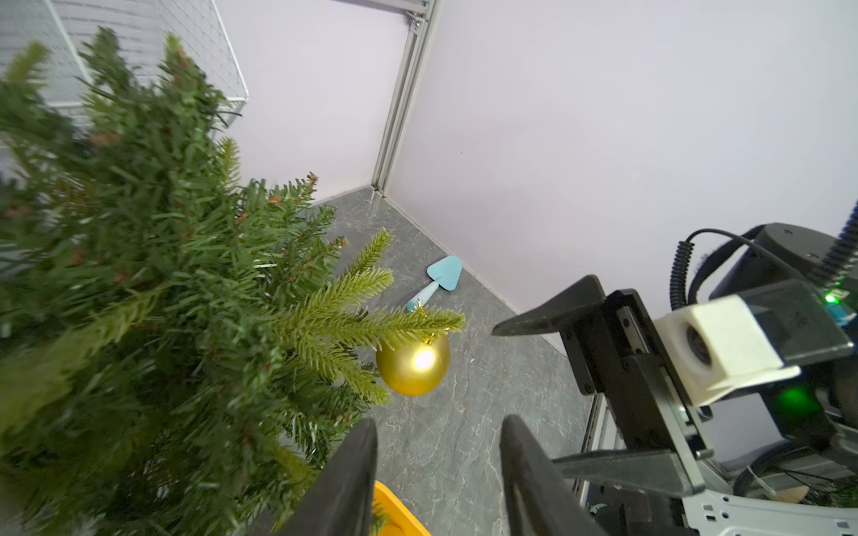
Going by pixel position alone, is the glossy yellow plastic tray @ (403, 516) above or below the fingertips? In the frame, the glossy yellow plastic tray @ (403, 516) is below the fingertips.
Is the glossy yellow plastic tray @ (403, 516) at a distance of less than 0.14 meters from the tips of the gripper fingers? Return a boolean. false
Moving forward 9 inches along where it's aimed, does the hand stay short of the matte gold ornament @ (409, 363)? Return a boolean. false
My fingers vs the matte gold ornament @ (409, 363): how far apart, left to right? For the matte gold ornament @ (409, 363): 0.6 inches left.
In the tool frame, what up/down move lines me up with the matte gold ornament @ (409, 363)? The TCP, moving up or down in the gripper's own frame to center on the matte gold ornament @ (409, 363), needs to go 2.4 inches down.
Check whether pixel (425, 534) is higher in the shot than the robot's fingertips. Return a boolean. False.
